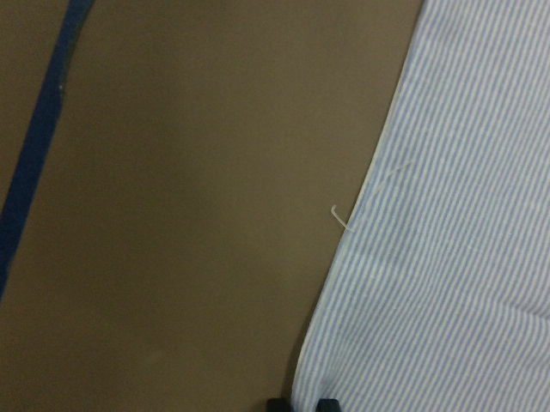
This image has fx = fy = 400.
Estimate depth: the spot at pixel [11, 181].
About 15.6 centimeters
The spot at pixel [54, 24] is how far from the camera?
About 15.7 centimeters
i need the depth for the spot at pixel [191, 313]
About 15.7 centimeters
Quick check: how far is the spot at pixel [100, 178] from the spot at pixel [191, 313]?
About 6.4 centimeters
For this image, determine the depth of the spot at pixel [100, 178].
About 15.7 centimeters
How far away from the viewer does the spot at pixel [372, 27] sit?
About 15.9 centimeters
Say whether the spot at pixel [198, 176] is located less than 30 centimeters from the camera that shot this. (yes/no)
Yes
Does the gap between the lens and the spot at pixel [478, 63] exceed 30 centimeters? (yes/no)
No
